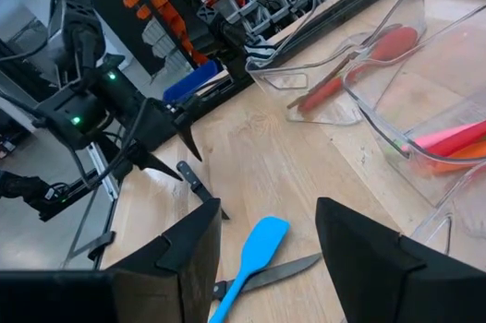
left/right shift for the black-handled knife at [199, 189]: Left by 75 millimetres.
fingertip plane to the black-handled knife at [199, 189]: 330 millimetres.
